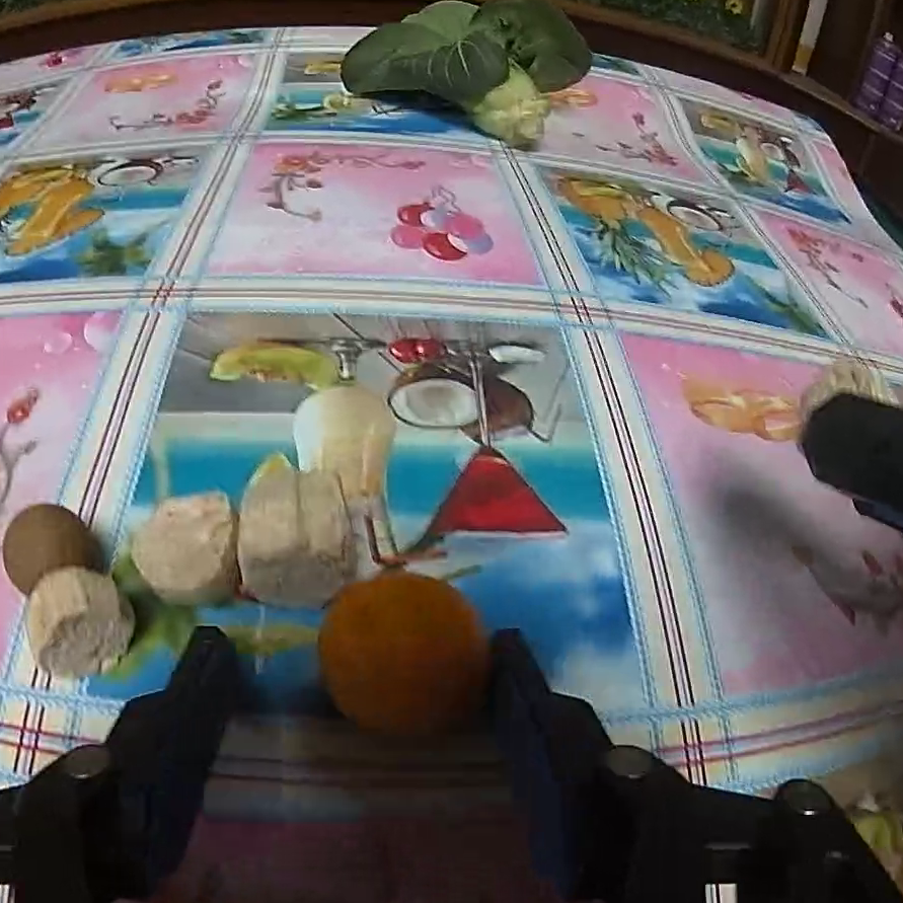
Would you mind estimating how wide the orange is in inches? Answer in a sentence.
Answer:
Side to side, the width of the orange is about 1.2in.
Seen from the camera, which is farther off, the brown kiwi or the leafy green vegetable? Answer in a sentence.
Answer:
Ranking the brown kiwi and the leafy green vegetable by depth, the farther comes out as the leafy green vegetable.
